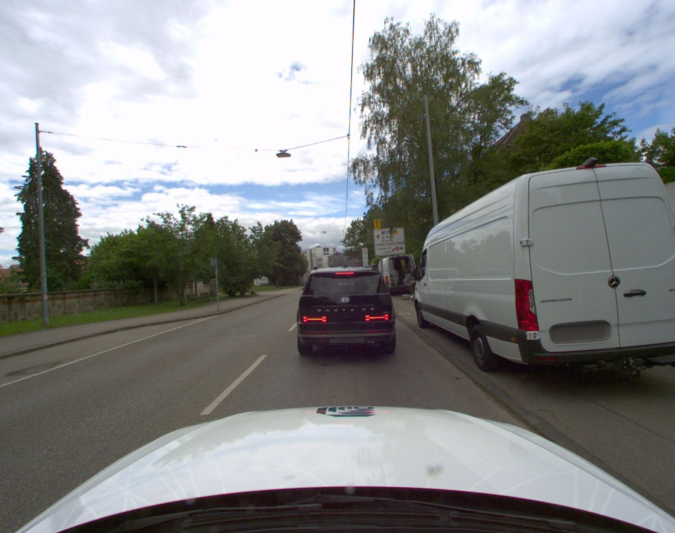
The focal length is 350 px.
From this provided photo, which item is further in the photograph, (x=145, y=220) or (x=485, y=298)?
(x=145, y=220)

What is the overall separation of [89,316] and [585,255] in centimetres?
2150

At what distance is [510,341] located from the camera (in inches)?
167

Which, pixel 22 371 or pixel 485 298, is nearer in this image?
pixel 485 298

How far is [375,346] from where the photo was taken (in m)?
6.08

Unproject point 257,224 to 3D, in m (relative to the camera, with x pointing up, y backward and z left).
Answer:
(4.06, -34.94, 7.88)

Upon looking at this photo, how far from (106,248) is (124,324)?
18.2 metres

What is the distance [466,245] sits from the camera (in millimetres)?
5661

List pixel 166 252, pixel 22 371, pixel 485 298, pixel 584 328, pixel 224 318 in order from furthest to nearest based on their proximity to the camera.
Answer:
pixel 166 252 > pixel 224 318 > pixel 22 371 > pixel 485 298 > pixel 584 328

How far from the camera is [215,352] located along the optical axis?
24.5 feet

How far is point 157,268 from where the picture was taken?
22148mm

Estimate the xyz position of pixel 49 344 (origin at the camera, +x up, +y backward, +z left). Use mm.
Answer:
(-2274, -10431, 8494)

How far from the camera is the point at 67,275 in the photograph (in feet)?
149

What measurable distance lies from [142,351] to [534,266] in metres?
8.63

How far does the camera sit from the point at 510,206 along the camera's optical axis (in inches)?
166

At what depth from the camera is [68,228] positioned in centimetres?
4481

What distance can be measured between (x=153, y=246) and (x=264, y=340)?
15.8 meters

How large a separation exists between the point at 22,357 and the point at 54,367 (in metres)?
2.45

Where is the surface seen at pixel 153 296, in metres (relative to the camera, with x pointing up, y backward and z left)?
(-2.60, -30.70, 15.94)

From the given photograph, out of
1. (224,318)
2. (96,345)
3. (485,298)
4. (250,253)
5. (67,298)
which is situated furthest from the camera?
(250,253)

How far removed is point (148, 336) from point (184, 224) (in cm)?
1258

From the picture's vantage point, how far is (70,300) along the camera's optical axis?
20.3 m
